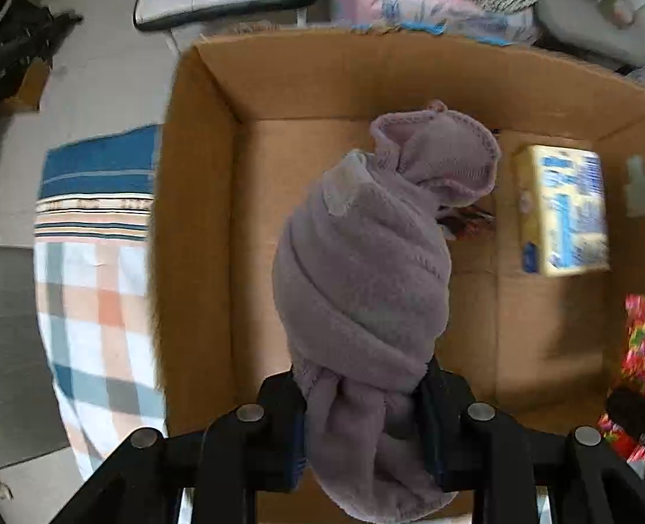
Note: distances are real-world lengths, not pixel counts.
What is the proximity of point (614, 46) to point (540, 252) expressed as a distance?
0.912m

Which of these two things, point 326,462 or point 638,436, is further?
point 638,436

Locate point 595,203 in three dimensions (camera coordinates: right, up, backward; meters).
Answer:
(0.195, 0.041, -0.203)

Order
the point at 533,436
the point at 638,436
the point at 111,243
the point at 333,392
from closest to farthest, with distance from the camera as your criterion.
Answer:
1. the point at 533,436
2. the point at 333,392
3. the point at 638,436
4. the point at 111,243

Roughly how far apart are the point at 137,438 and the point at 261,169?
215 mm

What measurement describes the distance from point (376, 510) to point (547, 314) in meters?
0.243

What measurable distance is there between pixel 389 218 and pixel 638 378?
19.4 centimetres

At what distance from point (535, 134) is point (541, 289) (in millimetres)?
131

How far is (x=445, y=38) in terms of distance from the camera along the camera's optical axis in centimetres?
15.2

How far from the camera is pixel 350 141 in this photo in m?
0.253

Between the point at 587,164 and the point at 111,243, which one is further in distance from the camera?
the point at 111,243

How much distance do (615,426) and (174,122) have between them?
0.285 metres

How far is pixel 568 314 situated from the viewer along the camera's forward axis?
25.0cm

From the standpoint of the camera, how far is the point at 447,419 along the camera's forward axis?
0.073 metres

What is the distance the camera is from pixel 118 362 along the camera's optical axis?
9.95 inches

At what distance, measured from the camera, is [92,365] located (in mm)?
254

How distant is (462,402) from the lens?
79 millimetres

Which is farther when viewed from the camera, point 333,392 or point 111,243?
point 111,243

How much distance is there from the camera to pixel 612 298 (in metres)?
0.245

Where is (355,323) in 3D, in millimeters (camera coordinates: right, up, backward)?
(8, -15, -85)

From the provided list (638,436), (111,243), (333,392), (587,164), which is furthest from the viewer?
(111,243)

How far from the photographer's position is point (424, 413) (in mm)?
80

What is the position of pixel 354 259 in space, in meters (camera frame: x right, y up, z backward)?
(0.007, 0.001, -0.085)
